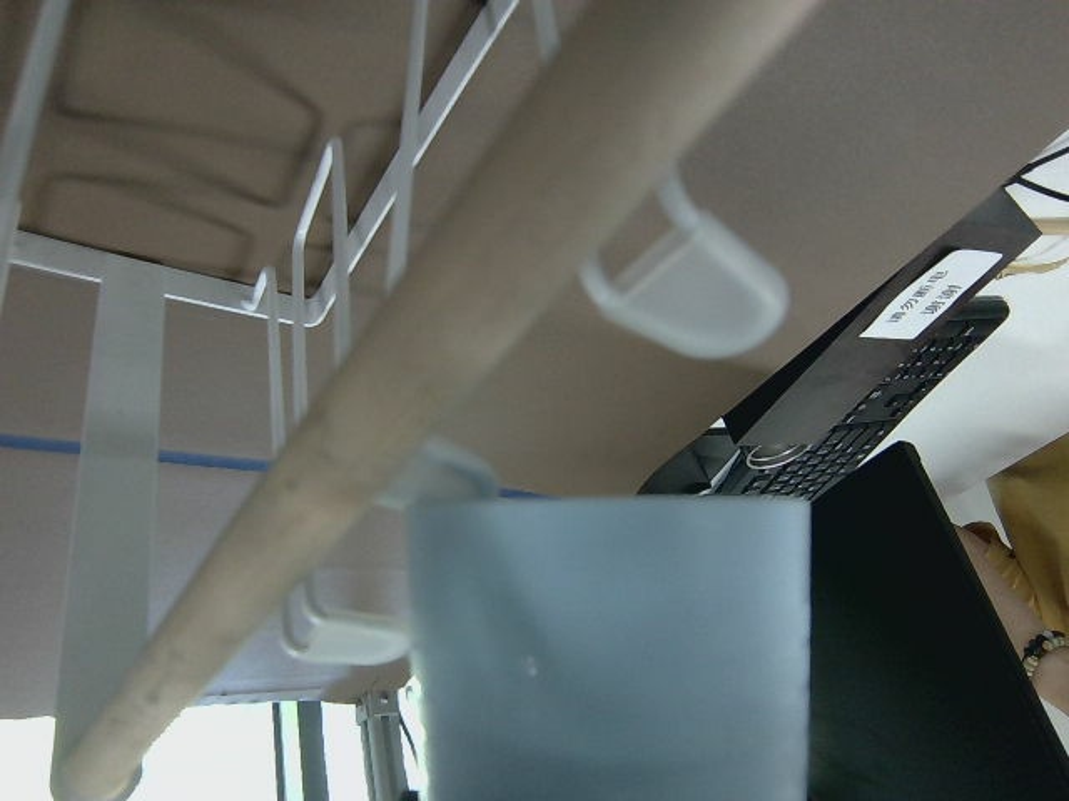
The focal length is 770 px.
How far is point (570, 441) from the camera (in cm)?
45.0
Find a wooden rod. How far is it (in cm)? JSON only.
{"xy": [643, 74], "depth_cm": 6.0}
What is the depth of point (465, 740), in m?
0.113
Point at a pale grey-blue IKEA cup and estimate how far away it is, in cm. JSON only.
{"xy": [610, 646], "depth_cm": 9.6}
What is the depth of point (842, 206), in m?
0.337
